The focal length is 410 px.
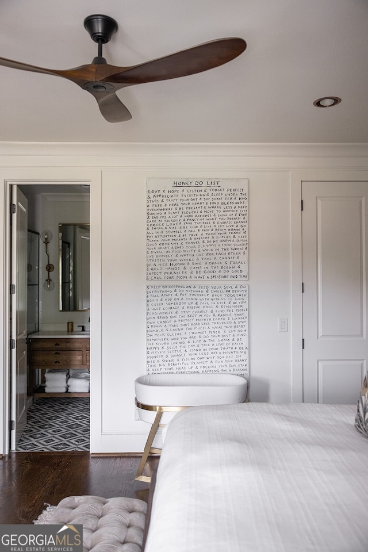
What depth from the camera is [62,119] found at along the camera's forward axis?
281 centimetres

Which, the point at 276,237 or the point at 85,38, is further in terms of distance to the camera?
the point at 276,237

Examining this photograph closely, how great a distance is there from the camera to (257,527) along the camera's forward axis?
103cm

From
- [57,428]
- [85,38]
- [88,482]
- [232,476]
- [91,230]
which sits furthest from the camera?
[57,428]

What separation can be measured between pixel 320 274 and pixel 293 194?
0.70 meters

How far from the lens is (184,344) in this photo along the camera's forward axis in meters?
3.37

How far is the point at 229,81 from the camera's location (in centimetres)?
224

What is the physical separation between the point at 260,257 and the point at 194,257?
1.80 ft

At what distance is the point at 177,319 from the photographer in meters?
3.37

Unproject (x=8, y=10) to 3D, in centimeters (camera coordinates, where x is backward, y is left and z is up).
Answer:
(-162, 69, 105)

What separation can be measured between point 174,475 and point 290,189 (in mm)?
2651

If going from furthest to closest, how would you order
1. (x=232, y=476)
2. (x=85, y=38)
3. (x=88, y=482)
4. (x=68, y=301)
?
(x=68, y=301) → (x=88, y=482) → (x=85, y=38) → (x=232, y=476)

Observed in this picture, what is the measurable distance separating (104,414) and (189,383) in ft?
2.46

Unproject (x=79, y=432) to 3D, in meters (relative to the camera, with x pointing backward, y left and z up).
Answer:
(-3.87, 0.98, -1.47)

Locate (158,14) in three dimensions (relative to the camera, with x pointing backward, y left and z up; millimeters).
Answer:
(-1648, 102, 1048)

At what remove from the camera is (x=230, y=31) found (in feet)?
5.89

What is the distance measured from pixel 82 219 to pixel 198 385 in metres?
2.91

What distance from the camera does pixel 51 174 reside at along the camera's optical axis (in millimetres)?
3385

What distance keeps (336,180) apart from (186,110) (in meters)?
1.50

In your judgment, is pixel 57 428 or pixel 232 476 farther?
pixel 57 428

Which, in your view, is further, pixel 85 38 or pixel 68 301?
pixel 68 301

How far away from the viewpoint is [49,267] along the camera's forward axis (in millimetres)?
5176

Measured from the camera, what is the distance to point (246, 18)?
5.59 feet
